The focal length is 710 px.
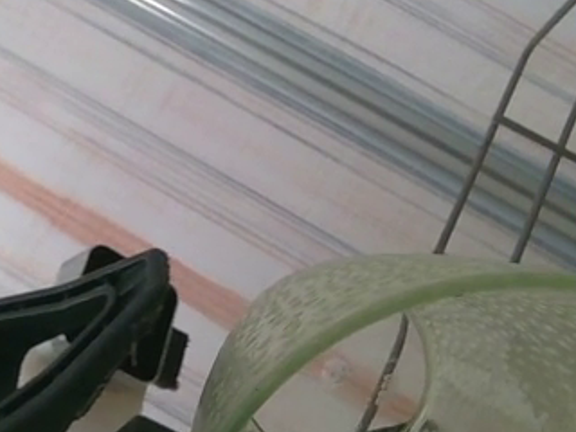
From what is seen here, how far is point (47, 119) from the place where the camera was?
72.8 cm

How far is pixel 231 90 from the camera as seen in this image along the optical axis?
762 mm

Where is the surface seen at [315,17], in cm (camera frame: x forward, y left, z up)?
(69.2, -2.4, 18.7)

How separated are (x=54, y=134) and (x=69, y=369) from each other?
625 millimetres

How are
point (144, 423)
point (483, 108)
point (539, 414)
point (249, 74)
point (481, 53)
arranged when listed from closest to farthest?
point (539, 414) < point (144, 423) < point (481, 53) < point (483, 108) < point (249, 74)

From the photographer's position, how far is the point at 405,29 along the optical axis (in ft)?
2.108

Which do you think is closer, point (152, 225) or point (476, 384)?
point (476, 384)

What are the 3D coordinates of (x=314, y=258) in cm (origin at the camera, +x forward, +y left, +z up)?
(74.0, -2.5, -4.4)

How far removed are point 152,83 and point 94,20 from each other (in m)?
0.095

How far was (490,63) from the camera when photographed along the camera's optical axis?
24.84 inches

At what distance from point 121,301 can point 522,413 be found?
0.298 feet

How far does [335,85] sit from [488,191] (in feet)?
0.624

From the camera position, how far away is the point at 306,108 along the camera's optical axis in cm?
76.6

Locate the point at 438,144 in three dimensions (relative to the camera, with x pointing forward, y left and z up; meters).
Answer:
(0.754, -0.149, 0.071)

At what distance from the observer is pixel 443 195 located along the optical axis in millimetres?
770

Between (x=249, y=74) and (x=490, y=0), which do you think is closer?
(x=490, y=0)

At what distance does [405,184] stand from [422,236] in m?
0.057

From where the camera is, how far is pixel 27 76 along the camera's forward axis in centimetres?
73.3

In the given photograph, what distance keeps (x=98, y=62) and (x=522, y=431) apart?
674 mm

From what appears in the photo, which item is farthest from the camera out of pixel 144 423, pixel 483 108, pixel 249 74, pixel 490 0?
pixel 249 74

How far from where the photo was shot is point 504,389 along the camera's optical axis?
16.5 cm

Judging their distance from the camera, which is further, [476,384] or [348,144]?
[348,144]

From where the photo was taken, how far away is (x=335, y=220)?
0.751 metres
